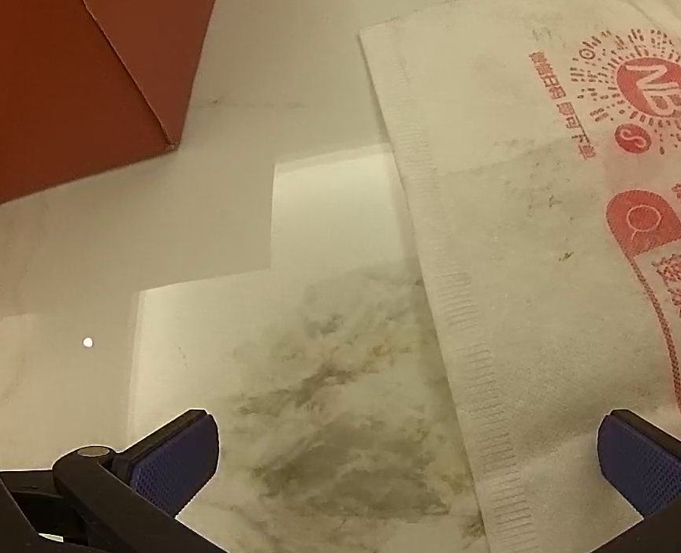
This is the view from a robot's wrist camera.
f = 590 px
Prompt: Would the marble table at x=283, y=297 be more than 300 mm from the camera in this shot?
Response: nope

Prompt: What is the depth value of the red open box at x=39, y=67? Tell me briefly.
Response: Looks like 192 mm.

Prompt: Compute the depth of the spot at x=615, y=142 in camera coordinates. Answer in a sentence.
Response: I'd estimate 194 mm.

